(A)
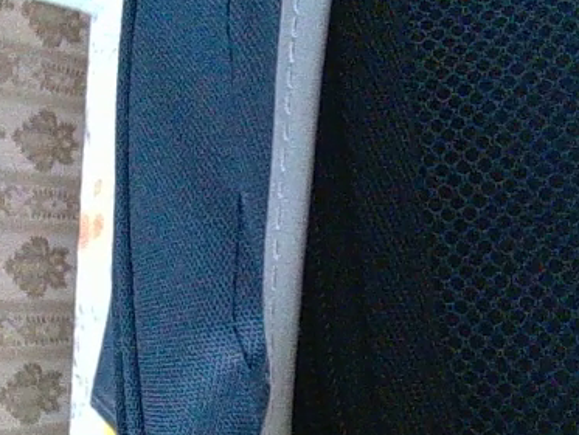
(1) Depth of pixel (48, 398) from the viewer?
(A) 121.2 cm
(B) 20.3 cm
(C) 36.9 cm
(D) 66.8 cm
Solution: D
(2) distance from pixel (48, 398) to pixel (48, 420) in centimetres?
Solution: 2.5 cm
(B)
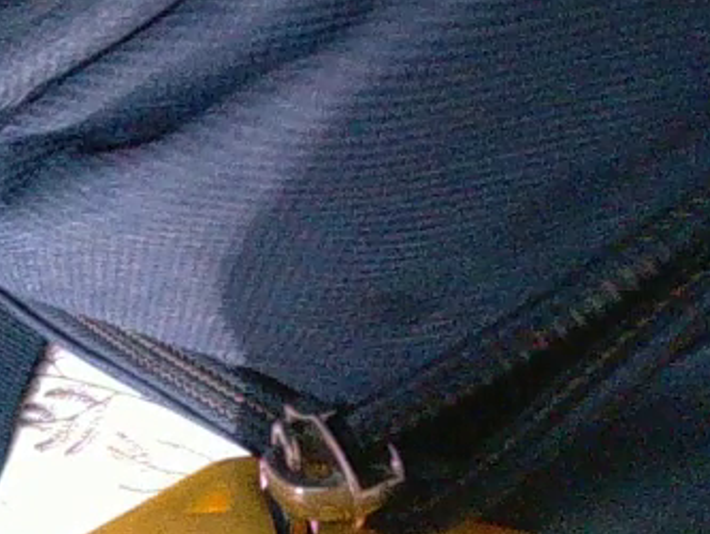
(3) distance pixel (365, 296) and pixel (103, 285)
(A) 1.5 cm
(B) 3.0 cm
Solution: B
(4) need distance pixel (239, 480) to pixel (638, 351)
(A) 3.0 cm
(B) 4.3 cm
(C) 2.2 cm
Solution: B
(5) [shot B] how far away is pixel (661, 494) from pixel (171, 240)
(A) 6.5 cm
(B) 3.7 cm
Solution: A
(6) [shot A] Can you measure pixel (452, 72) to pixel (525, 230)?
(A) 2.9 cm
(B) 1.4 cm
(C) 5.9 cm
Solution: A
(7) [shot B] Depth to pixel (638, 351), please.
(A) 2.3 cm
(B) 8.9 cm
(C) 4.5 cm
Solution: B
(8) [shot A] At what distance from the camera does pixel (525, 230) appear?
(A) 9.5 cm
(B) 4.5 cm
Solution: A
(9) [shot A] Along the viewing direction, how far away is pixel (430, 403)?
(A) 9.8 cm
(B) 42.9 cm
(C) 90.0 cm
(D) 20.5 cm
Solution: A
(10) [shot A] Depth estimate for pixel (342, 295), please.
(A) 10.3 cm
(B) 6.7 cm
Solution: A
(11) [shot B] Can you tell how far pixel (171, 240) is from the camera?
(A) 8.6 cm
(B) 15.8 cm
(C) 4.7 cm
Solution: A
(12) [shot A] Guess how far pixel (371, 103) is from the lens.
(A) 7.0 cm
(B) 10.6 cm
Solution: B
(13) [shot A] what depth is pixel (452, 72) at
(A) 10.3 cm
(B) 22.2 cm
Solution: A
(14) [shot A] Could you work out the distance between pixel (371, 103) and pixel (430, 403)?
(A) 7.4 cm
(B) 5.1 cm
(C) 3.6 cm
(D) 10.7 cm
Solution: B
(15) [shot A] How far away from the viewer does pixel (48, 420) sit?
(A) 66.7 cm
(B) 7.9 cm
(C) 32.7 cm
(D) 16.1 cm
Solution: A
